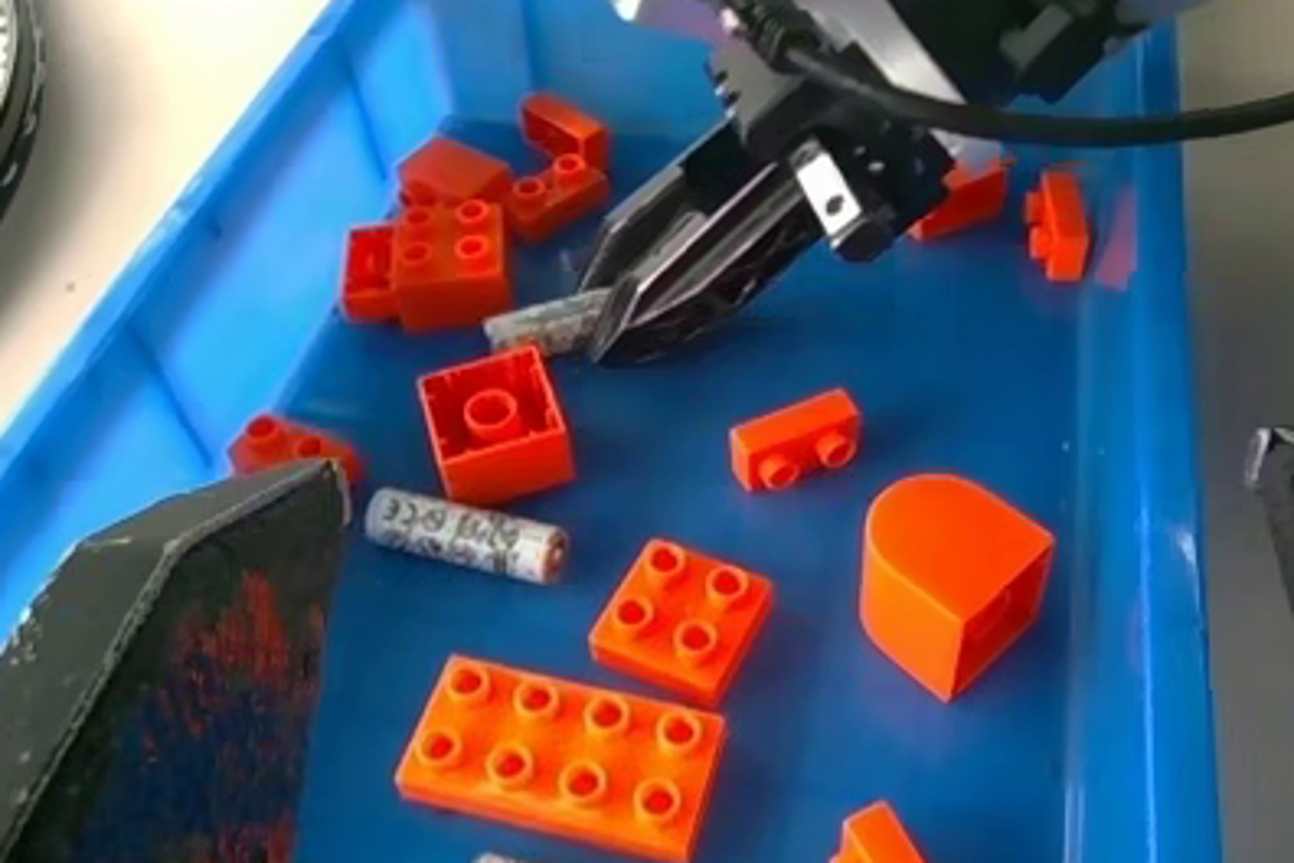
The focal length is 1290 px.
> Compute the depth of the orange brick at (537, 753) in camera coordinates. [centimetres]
It's about 24.7 cm away.
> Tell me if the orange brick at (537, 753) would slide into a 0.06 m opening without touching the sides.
Yep
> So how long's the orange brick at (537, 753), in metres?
0.058 m end to end.
